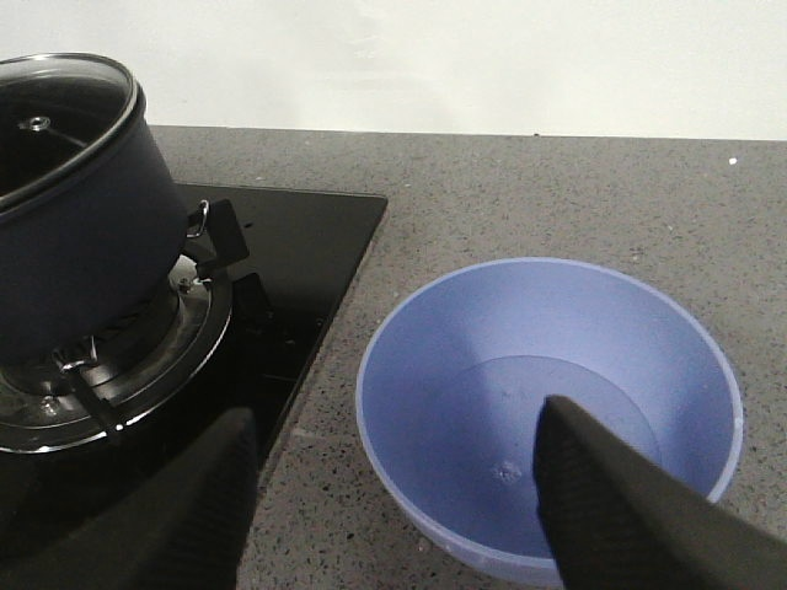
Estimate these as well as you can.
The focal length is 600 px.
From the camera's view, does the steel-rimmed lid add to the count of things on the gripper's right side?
no
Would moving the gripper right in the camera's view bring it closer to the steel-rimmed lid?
no
